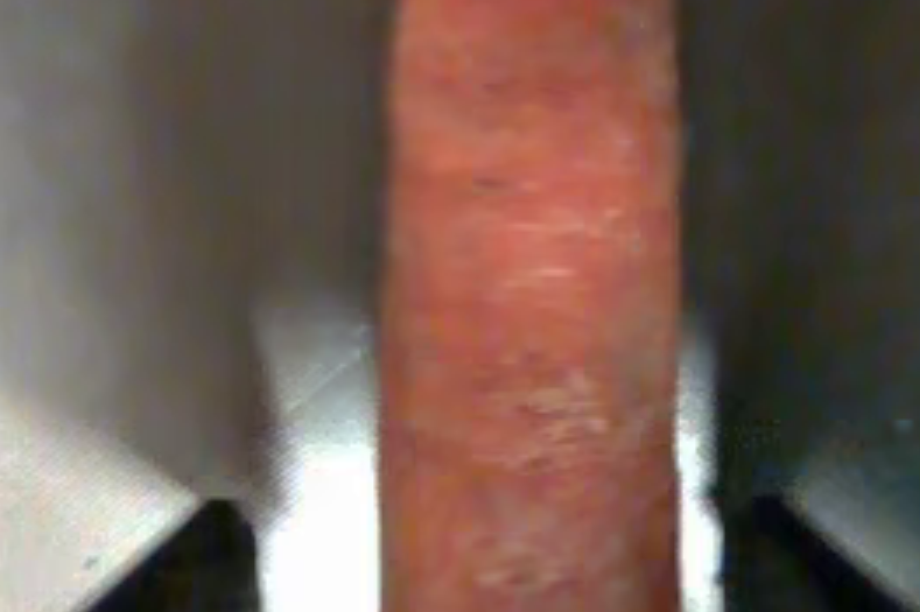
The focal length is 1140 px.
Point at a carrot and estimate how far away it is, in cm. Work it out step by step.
Position in the image: (529, 316)
Edges: (390, 194), (676, 194)
Apparent span = 676 - 390 = 286 px
Actual span ≈ 1.9 cm
Depth = focal length · actual span / apparent span = 1140 · 1.9 / 286 = 7.6 cm
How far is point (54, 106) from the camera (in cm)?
9.0
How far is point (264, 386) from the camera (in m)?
0.10
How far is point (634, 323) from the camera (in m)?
0.07
